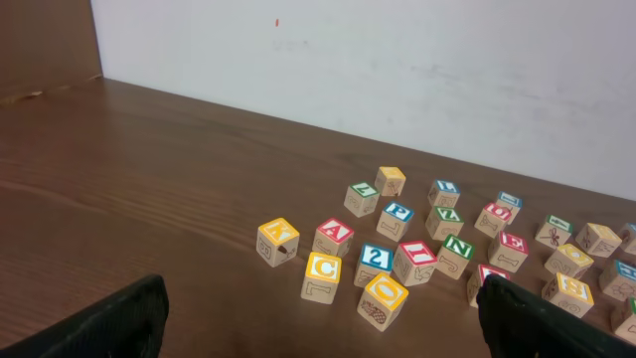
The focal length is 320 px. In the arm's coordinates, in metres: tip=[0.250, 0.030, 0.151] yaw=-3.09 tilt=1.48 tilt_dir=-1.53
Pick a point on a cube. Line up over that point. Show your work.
Cube: pixel (385, 293)
Spot straight below the gripper: below the picture
Error right in the picture ≈ 0.080 m
Error up in the picture ≈ 0.118 m
Picture right, in the arm's axes = (cos(yaw), sin(yaw)) = (cos(-3.09), sin(-3.09)) = (-0.999, -0.052)
Picture up, in the arm's axes = (-sin(yaw), cos(yaw)) = (0.052, -0.999)
Move = error right × picture right + error up × picture up = 0.080 × (-0.999, -0.052) + 0.118 × (0.052, -0.999) = (-0.074, -0.122) m
New position = tip + move = (0.250, 0.030) + (-0.074, -0.122) = (0.176, -0.092) m
Distance to move = √((-0.074)² + (-0.122)²) = 0.143 m
Lined up already (within 0.02 m)? 0.143 ≥ 0.02, so no
